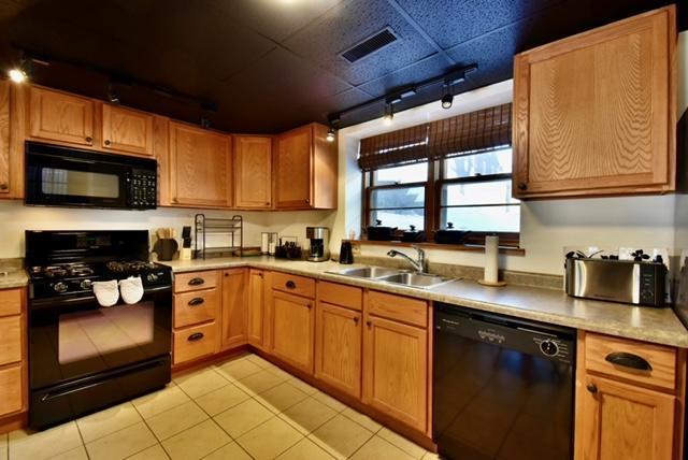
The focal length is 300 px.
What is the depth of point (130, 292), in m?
2.086
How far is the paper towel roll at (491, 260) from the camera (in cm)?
189.1
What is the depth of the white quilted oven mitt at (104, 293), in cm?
197.3
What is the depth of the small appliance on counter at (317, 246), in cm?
302.0
